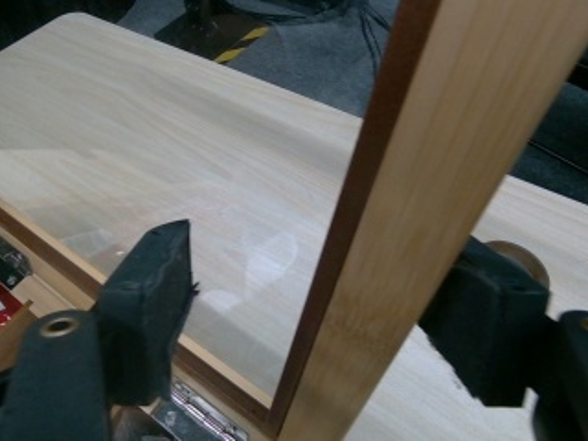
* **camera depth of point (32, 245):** 0.182 m.
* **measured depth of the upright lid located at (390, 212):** 0.073 m.
